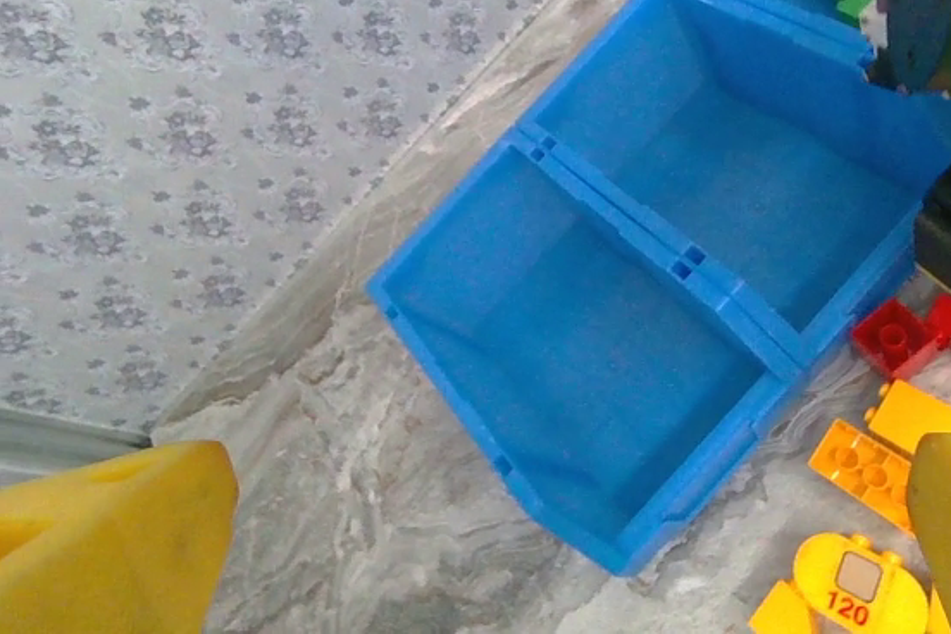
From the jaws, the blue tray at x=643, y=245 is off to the right as seen in the photo.
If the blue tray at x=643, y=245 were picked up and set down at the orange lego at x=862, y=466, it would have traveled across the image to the right.
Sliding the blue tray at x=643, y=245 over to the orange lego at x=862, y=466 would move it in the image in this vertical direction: down.
